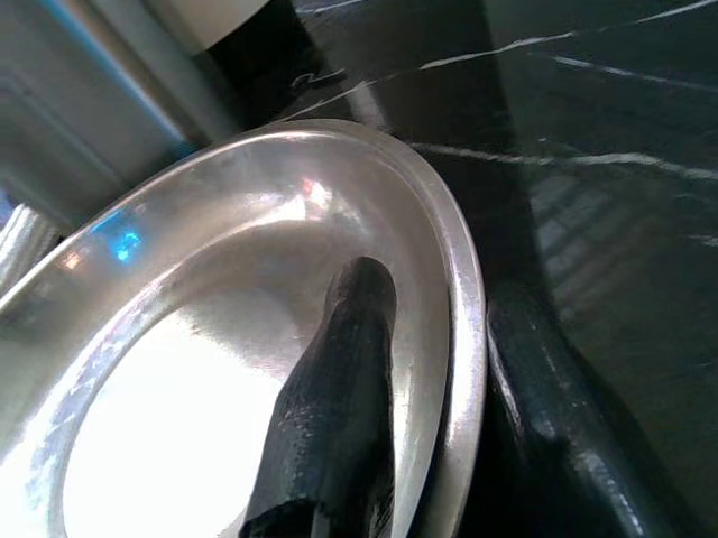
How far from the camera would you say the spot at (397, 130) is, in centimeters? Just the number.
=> 18.1
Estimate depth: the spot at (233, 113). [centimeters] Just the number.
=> 22.9
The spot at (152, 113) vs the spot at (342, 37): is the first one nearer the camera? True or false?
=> true
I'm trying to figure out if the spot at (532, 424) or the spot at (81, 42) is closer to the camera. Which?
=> spot at (532, 424)
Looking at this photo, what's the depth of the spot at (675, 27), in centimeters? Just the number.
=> 16.1
